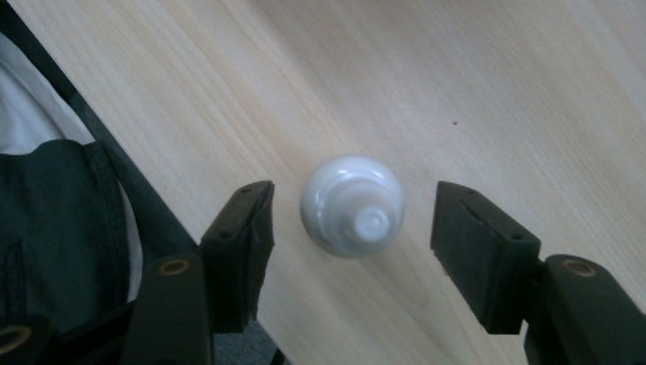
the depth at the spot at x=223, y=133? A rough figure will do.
0.14m

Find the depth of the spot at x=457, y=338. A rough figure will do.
0.15m

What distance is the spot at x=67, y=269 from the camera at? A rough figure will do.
0.23m

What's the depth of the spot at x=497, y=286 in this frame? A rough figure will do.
0.07m

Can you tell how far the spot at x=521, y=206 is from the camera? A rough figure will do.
0.15m

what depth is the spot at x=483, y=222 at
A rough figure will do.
0.08m

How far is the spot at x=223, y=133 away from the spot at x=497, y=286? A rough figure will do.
0.12m

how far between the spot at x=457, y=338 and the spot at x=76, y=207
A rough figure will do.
0.25m

